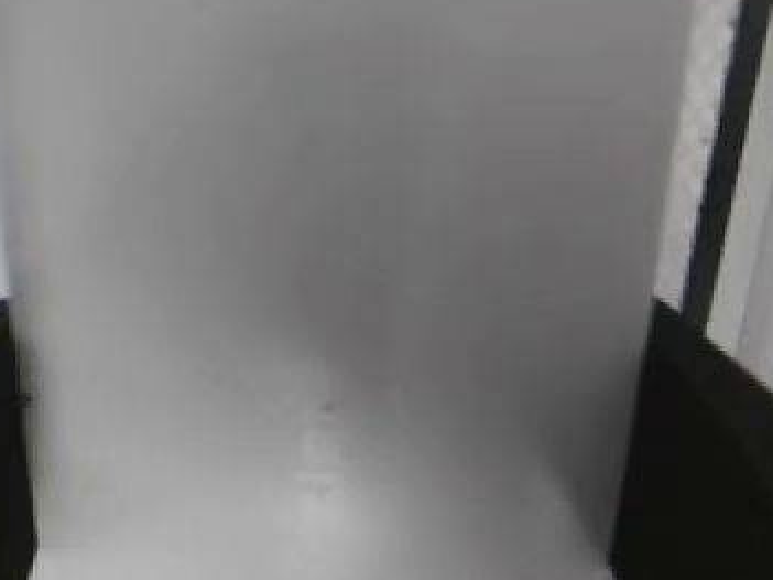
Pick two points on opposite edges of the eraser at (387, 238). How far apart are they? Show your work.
Physical size ≈ 5.6 cm
Edges: (9, 238), (657, 238)
Apparent size = 657 - 9 = 648 px
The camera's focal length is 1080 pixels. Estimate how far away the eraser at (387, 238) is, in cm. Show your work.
Depth = focal length * physical size / apparent size = 1080 * 5.6 / 648 = 9.3 cm
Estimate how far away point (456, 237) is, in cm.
9.2
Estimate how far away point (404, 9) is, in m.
0.085
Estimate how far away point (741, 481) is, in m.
0.084
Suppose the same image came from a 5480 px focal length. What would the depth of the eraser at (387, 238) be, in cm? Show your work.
Depth = focal length * physical size / apparent size = 5480 * 5.6 / 648 = 47.4 cm
